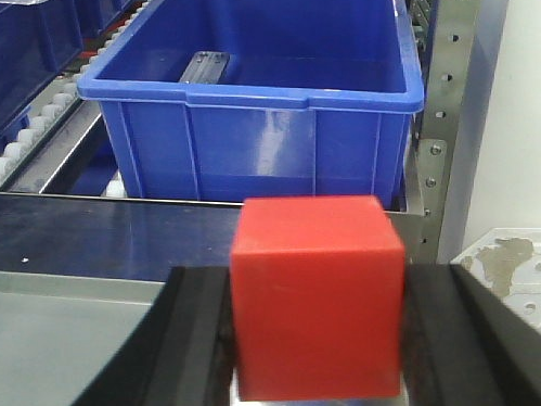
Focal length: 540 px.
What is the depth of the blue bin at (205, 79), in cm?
54.6
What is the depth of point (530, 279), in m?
0.86
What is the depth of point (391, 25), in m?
0.74
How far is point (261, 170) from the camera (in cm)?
58.9
